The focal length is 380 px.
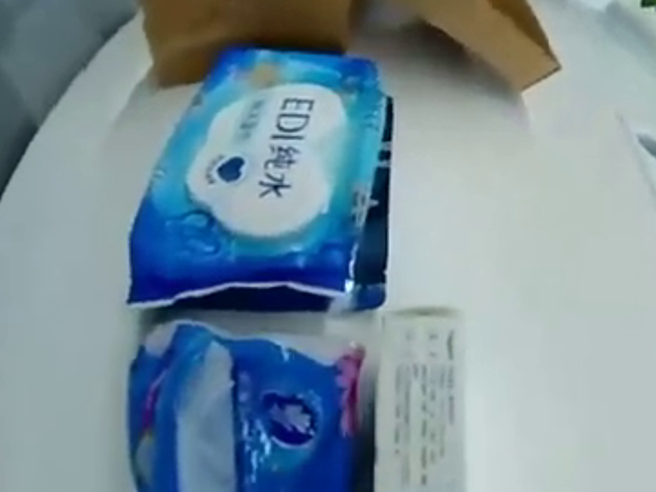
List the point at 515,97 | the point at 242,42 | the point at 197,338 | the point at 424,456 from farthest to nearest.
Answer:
the point at 515,97
the point at 242,42
the point at 197,338
the point at 424,456

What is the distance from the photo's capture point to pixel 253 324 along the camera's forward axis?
0.183 meters

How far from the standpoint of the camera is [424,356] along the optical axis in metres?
0.116

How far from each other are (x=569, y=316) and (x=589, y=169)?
13.8 centimetres

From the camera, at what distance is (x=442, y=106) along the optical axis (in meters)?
0.268

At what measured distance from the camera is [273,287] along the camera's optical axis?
0.491 feet

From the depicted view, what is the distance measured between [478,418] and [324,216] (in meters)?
0.119

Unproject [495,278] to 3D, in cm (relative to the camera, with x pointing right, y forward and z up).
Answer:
(9.0, 19.5, -1.6)

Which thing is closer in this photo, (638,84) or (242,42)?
(242,42)

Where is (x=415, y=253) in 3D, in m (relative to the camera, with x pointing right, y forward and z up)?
(0.046, 0.202, -0.004)

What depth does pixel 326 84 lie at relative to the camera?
22.5 centimetres

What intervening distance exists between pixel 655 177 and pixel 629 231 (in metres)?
0.100

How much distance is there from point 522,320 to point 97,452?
0.238 meters

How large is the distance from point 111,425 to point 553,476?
228 mm

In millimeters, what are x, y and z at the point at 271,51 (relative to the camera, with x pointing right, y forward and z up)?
(-42, 224, 127)

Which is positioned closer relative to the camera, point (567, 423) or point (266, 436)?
point (266, 436)

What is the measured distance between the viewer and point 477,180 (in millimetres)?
230

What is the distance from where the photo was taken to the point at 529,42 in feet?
0.724

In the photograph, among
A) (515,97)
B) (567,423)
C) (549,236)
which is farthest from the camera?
(515,97)

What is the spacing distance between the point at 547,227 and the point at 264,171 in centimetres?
17.1

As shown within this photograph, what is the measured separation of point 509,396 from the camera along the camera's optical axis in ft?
0.530

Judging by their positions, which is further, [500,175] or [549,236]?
[500,175]

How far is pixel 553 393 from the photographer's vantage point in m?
0.161
